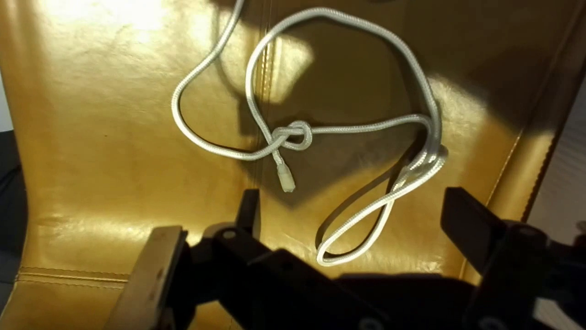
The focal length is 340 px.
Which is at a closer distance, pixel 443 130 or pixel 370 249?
pixel 443 130

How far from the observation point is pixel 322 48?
25.9 cm

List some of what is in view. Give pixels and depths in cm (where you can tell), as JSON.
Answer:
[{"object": "thin white rope", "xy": [361, 129]}, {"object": "tan leather chair seat", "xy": [115, 183], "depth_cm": 30.7}]

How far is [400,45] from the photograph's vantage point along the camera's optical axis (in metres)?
0.25

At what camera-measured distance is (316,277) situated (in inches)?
3.43

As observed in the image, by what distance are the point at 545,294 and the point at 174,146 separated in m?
0.27

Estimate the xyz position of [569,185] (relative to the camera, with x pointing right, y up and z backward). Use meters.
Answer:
(0.198, -0.015, -0.240)

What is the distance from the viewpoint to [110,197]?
0.31 meters

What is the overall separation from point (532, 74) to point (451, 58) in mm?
61

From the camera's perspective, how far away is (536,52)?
0.810 ft

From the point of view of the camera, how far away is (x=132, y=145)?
0.966 ft

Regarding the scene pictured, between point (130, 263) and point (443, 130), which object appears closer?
point (443, 130)

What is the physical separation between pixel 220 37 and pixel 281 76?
0.06 metres

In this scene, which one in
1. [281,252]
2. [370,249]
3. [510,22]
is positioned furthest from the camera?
[370,249]

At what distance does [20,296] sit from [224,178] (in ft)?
0.68

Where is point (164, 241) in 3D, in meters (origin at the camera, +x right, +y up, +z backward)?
(-0.041, -0.024, -0.107)

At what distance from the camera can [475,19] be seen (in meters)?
0.24

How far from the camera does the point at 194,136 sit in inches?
11.36
